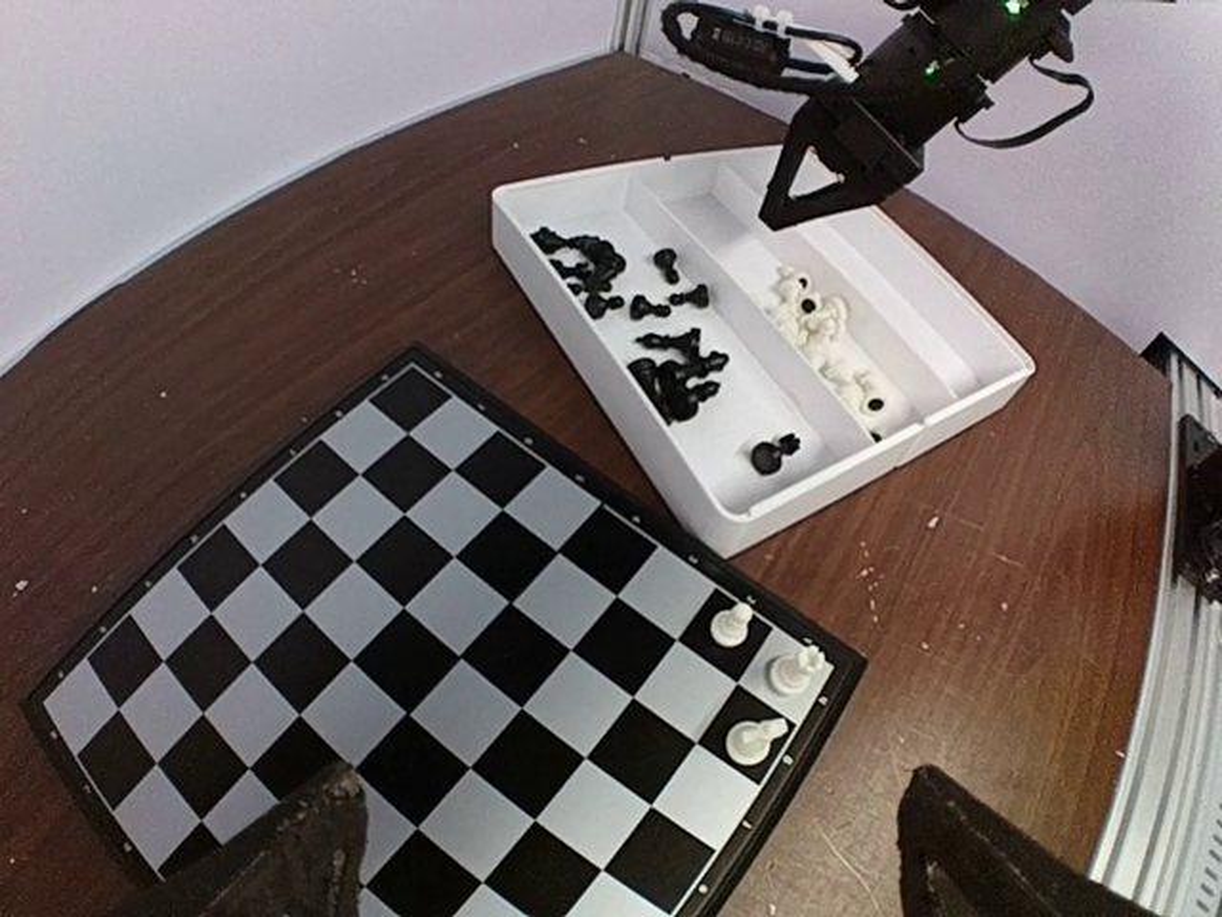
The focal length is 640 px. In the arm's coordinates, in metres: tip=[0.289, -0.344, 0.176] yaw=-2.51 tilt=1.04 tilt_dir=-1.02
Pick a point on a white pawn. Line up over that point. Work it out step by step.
White pawn: at (732, 621)
Where the gripper would land: (578, 843)
Error right in the picture ≈ 0.058 m
Error up in the picture ≈ 0.088 m
Picture right, in the arm's axes = (cos(yaw), sin(yaw)) = (cos(-2.51), sin(-2.51)) = (-0.807, -0.590)
Picture up, in the arm's axes = (-sin(yaw), cos(yaw)) = (0.590, -0.807)
Move = error right × picture right + error up × picture up = 0.058 × (-0.807, -0.590) + 0.088 × (0.590, -0.807) = (0.005, -0.105) m
Goal = tip + move = (0.289, -0.344) + (0.005, -0.105) = (0.294, -0.449) m
Length of the move = √(0.005² + (-0.105)²) = 0.105 m
Lined up already (within 0.02 m)? 0.105 ≥ 0.02, so no
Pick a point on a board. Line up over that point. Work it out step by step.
Board: at (430, 602)
Where the gripper would land: (578, 843)
Error right in the picture ≈ -0.066 m
Error up in the picture ≈ 0.093 m
Picture right, in the arm's axes = (cos(yaw), sin(yaw)) = (cos(-2.51), sin(-2.51)) = (-0.807, -0.590)
Picture up, in the arm's axes = (-sin(yaw), cos(yaw)) = (0.590, -0.807)
Move = error right × picture right + error up × picture up = -0.066 × (-0.807, -0.590) + 0.093 × (0.590, -0.807) = (0.108, -0.036) m
Goal = tip + move = (0.289, -0.344) + (0.108, -0.036) = (0.397, -0.380) m
Length of the move = √(0.108² + (-0.036)²) = 0.114 m
Lined up already (within 0.02 m)? 0.114 ≥ 0.02, so no
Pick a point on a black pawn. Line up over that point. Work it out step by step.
Black pawn: at (770, 453)
Where the gripper would land: (578, 843)
Error right in the picture ≈ 0.088 m
Error up in the picture ≈ 0.183 m
Picture right, in the arm's axes = (cos(yaw), sin(yaw)) = (cos(-2.51), sin(-2.51)) = (-0.807, -0.590)
Picture up, in the arm's axes = (-sin(yaw), cos(yaw)) = (0.590, -0.807)
Move = error right × picture right + error up × picture up = 0.088 × (-0.807, -0.590) + 0.183 × (0.590, -0.807) = (0.037, -0.200) m
Goal = tip + move = (0.289, -0.344) + (0.037, -0.200) = (0.326, -0.544) m
Length of the move = √(0.037² + (-0.200)²) = 0.203 m
Lined up already (within 0.02 m)? 0.203 ≥ 0.02, so no
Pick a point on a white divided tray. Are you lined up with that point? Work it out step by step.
White divided tray: at (770, 383)
Where the gripper would land: (578, 843)
Error right in the picture ≈ 0.101 m
Error up in the picture ≈ 0.246 m
Picture right, in the arm's axes = (cos(yaw), sin(yaw)) = (cos(-2.51), sin(-2.51)) = (-0.807, -0.590)
Picture up, in the arm's axes = (-sin(yaw), cos(yaw)) = (0.590, -0.807)
Move = error right × picture right + error up × picture up = 0.101 × (-0.807, -0.590) + 0.246 × (0.590, -0.807) = (0.064, -0.258) m
Goal = tip + move = (0.289, -0.344) + (0.064, -0.258) = (0.353, -0.602) m
Length of the move = √(0.064² + (-0.258)²) = 0.266 m
Lined up (within 0.02 m)? 0.266 ≥ 0.02, so no
